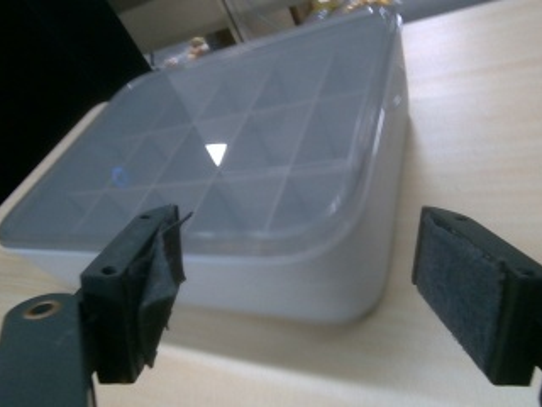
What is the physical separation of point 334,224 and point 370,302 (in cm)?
6.9

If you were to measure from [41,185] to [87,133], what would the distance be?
7.8cm

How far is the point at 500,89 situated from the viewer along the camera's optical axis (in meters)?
0.296

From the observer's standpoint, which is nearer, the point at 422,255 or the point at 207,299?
the point at 422,255

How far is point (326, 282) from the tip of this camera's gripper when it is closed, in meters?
0.085

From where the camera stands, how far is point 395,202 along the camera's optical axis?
9.93 inches

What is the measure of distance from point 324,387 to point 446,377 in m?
0.063

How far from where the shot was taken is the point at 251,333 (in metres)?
0.244

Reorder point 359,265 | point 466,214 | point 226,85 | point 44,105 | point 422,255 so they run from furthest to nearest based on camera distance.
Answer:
point 44,105, point 226,85, point 466,214, point 359,265, point 422,255

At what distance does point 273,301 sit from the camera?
22.0 centimetres

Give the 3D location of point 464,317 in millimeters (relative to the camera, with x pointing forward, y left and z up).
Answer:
(81, -43, -25)

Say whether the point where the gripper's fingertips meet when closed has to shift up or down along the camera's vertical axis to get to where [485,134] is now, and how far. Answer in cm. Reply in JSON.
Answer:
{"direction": "up", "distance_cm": 5.9}

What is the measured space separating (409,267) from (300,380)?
9.6 centimetres

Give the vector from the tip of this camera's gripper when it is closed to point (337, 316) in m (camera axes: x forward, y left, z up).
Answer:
(0.103, -0.032, -0.057)

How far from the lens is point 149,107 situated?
14.76 inches

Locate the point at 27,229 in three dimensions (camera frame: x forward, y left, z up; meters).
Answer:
(0.286, 0.193, -0.021)

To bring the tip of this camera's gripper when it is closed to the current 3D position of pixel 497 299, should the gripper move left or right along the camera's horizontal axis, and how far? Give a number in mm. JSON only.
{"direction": "right", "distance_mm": 37}

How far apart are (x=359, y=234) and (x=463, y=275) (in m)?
0.094

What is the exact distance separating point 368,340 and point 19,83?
1.507 metres

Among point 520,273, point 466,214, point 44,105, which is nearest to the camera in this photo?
point 520,273

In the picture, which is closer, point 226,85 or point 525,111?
point 525,111

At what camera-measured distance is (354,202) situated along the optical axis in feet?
0.569

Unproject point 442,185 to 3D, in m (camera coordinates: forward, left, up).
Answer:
(0.260, -0.120, 0.013)

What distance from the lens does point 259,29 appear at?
1635mm

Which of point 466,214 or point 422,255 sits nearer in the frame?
point 422,255

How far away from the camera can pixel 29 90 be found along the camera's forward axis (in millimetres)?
1303

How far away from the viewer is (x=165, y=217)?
0.092m
